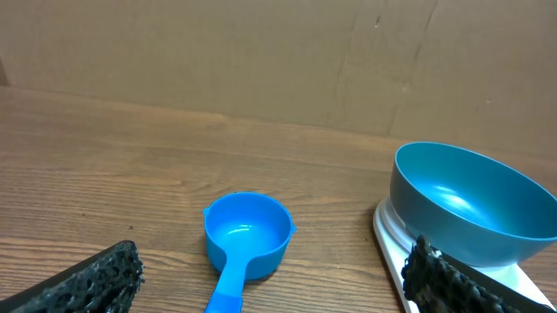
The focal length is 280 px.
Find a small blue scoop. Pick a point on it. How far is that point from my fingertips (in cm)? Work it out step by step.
Where the fingertips would meet: at (276, 257), depth ≈ 9.5 cm
Small blue scoop: at (250, 229), depth ≈ 31.9 cm
Ahead = object depth - fingertip depth = 31.9 - 9.5 = 22.4 cm
Right of the fingertips ≈ -3.2 cm
Down from the fingertips ≈ 4.7 cm
Straight-line distance = √(ahead² + right² + down²) = √(22.4² + (-3.2)² + 4.7²) = 23.1 cm
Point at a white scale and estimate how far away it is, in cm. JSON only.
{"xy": [395, 239], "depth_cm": 31.8}
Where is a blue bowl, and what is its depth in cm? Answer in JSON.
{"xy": [468, 203], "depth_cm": 36.5}
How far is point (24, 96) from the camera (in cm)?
54.5
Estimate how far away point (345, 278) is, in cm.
29.3
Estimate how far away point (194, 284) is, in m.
0.262
